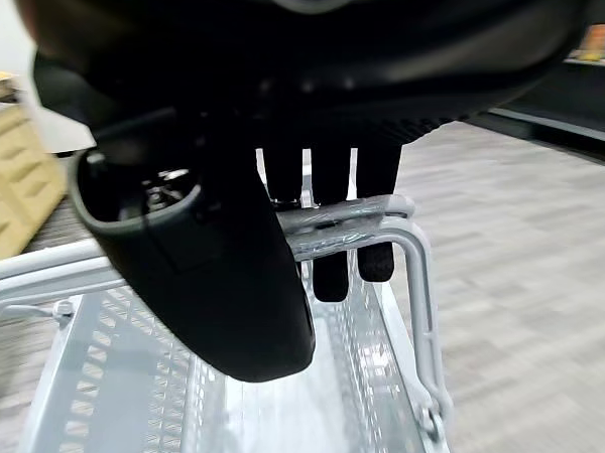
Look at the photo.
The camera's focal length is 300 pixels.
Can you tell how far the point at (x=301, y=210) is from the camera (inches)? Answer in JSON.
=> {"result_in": 3.3}
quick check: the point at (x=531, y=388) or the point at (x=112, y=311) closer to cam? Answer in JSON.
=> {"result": "point at (x=112, y=311)"}
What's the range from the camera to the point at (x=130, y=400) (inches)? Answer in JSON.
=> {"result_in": 10.5}
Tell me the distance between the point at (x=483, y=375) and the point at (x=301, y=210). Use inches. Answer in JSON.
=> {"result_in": 34.3}
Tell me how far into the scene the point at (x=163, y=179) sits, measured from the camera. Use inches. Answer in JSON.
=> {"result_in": 2.3}
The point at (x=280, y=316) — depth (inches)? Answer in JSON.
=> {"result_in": 2.6}
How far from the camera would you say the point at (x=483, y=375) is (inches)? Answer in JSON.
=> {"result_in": 28.7}
